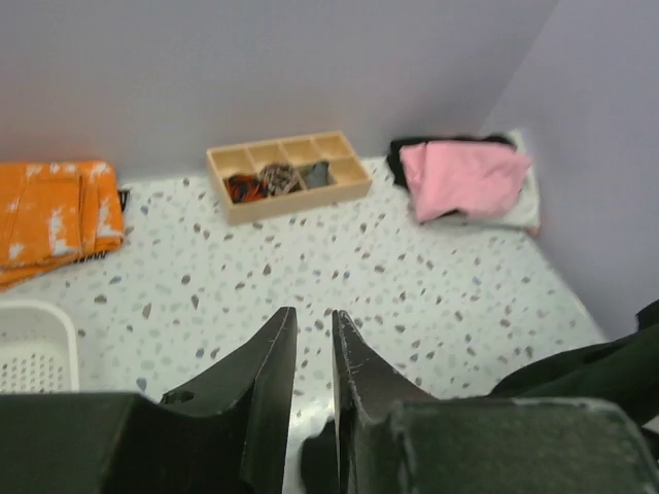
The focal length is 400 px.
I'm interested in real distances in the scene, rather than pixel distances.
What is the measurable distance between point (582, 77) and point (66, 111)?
982 mm

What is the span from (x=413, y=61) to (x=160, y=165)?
0.568 m

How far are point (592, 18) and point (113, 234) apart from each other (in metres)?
0.990

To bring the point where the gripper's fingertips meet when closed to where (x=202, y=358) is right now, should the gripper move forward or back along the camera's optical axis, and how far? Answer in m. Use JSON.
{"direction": "forward", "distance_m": 0.464}

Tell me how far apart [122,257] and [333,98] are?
0.515 meters

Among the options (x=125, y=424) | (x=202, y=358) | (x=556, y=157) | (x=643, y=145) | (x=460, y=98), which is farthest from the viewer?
(x=460, y=98)

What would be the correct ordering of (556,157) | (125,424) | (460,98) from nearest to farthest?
(125,424) < (556,157) < (460,98)

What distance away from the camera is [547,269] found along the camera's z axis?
89.1 cm

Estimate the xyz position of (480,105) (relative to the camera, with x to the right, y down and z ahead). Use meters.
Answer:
(0.368, -0.370, 1.019)

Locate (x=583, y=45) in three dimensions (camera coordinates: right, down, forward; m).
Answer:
(0.505, -0.418, 0.810)

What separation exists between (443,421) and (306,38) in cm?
79.2

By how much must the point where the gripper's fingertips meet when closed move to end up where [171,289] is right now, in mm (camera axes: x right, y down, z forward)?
(-266, 41, 517)

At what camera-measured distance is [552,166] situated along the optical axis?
3.011ft

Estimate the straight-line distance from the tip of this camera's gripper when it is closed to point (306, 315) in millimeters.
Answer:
554

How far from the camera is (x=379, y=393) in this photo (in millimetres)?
74

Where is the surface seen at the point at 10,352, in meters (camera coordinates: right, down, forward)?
(-0.452, 0.142, 0.551)

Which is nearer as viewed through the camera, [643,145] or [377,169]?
[643,145]

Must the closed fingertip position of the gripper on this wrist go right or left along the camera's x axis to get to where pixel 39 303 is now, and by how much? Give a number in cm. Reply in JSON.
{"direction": "left", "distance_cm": 38.1}

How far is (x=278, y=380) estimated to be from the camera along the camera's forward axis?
0.299 ft

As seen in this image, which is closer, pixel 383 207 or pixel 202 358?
pixel 202 358

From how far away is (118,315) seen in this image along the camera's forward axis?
2.034 feet

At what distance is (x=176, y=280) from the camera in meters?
0.677

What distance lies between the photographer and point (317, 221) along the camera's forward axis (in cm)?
82.0

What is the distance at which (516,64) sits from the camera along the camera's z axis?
0.947 meters

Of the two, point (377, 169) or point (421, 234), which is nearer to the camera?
point (421, 234)

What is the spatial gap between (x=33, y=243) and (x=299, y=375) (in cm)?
45.5

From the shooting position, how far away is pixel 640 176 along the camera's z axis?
0.754 metres
